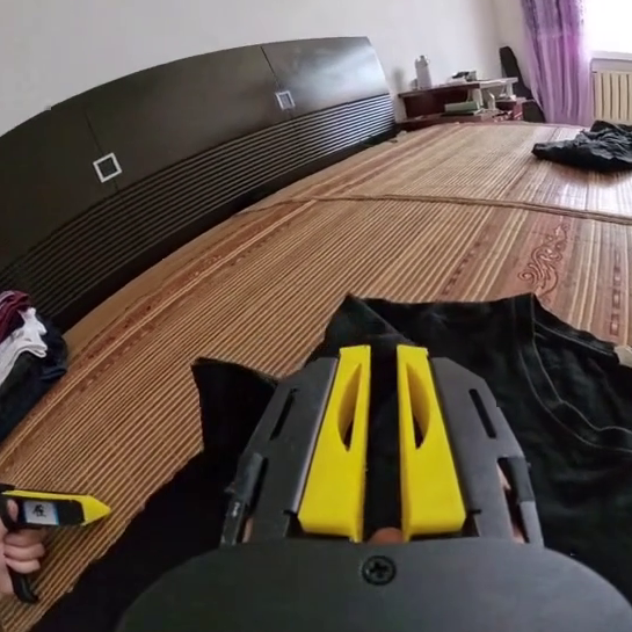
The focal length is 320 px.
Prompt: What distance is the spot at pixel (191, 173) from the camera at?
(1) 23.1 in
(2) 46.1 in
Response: (2) 46.1 in

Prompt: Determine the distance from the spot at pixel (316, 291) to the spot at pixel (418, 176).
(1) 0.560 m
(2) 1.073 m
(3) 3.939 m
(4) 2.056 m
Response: (1) 0.560 m

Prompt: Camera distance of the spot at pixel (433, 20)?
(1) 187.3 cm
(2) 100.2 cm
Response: (1) 187.3 cm

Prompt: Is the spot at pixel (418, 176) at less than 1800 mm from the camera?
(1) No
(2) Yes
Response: (2) Yes

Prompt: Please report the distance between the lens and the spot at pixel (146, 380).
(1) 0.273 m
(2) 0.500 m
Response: (2) 0.500 m

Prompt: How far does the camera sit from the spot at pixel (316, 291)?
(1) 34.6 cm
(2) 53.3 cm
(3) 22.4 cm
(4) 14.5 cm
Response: (2) 53.3 cm

